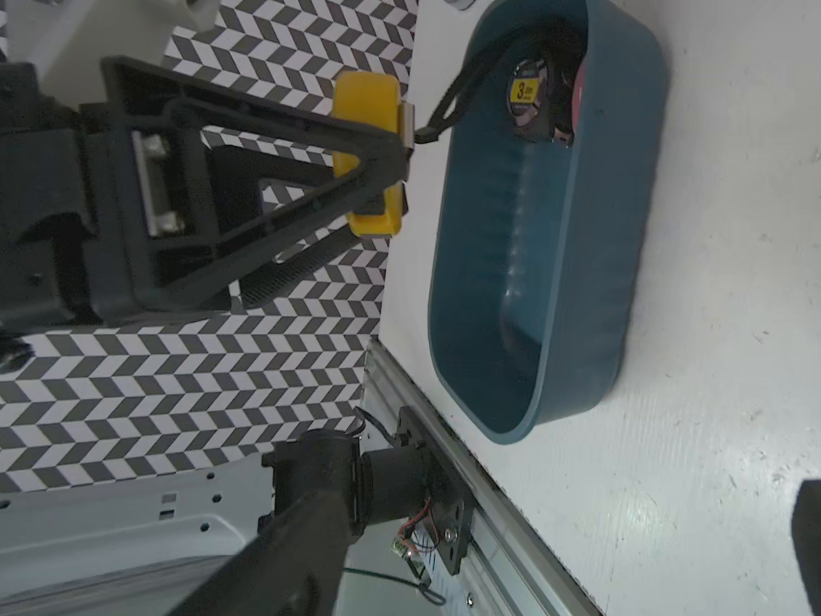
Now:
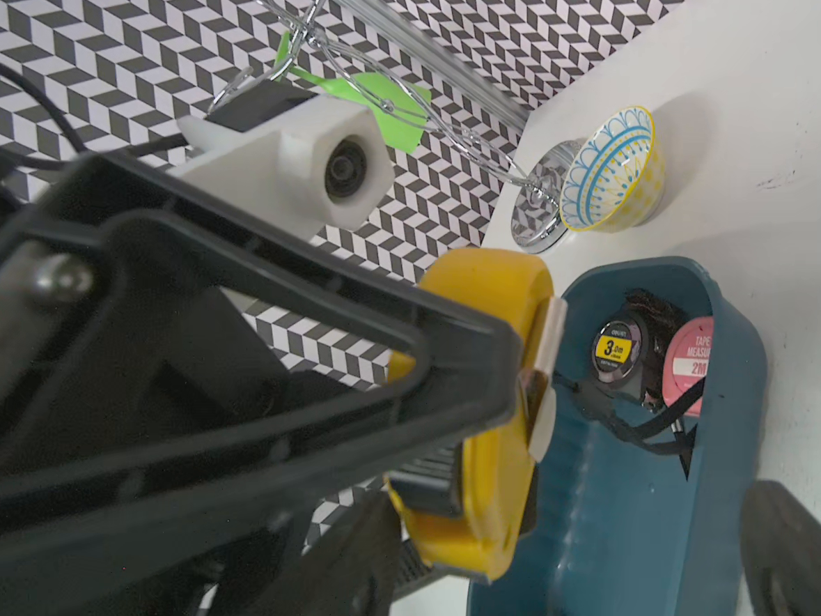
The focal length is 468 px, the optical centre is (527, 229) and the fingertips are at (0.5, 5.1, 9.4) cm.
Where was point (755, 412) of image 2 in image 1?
[654, 125]
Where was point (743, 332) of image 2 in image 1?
[631, 36]
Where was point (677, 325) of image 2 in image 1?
[583, 51]
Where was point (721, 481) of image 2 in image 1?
[607, 194]
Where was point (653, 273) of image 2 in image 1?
out of view
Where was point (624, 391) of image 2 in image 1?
[535, 131]
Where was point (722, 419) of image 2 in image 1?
[603, 135]
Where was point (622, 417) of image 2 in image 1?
[545, 158]
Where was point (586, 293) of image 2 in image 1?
[493, 33]
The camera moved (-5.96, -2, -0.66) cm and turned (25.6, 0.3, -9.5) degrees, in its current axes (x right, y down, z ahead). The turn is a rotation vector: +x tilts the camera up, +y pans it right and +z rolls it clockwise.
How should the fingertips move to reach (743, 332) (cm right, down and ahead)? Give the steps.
Match in image 1: (631, 36)
Lens distortion: small
Corrected for the turn = (631, 36) rotated by (-25.6, -0.3, 9.5) degrees = (633, 272)
Disparity in x = 633 - 743 = -110 px
Pixels from centre = 633 - 527 = 106 px
Depth = (focal length * move right - pixels from centre * move ahead) / disparity = (468 * (-5.96) - 106 * (-0.66)) / (-110) = (-2789.28 - (-69.96)) / (-110) = -2719.32 / (-110) = 24.7 cm
Right of the camera ≈ 11.3 cm
Down from the camera ≈ 5.0 cm
From the fingertips = (right, down, depth) - fingertips = (11.3, 5.0, 24.7) - (0.5, 5.1, 9.4) = (10.8, -0.1, 15.3) cm
Would closing now pinch that exact spot? no
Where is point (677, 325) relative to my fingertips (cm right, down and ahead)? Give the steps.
Match in image 1: (583, 51)
Lens distortion: small
Corrected for the turn = (583, 51) rotated by (-25.6, -0.3, 9.5) degrees = (587, 278)
Disparity in x = 587 - 677 = -90 px
Pixels from centre = 587 - 527 = 60 px
Depth = (focal length * move right - pixels from centre * move ahead) / disparity = (468 * (-5.96) - 60 * (-0.66)) / (-90) = (-2789.28 - (-39.6)) / (-90) = -2749.68 / (-90) = 30.6 cm
Right of the camera ≈ 9.8 cm
Down from the camera ≈ 5.9 cm
From the fingertips = (right, down, depth) - fingertips = (9.8, 5.9, 30.6) - (0.5, 5.1, 9.4) = (9.3, 0.8, 21.2) cm
Would closing now pinch that exact spot? no
